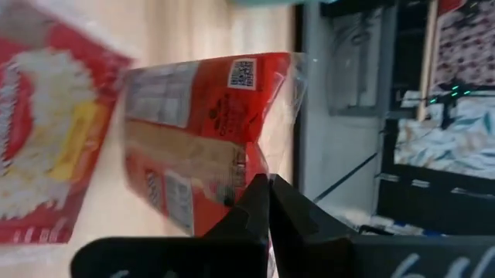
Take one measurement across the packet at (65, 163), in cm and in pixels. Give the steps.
Actual size ~ 17.2 cm
Opposite edges: (65, 21), (65, 242)
Apparent size = 242 - 21 = 221 px
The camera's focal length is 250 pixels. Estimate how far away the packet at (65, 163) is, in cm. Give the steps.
Depth = focal length * actual size / apparent size = 250 * 17.2 / 221 = 19.5 cm
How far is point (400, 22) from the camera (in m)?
2.198
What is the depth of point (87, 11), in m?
0.202
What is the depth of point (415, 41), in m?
2.168
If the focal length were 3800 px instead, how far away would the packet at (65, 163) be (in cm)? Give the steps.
Depth = focal length * actual size / apparent size = 3800 * 17.2 / 221 = 295.7 cm
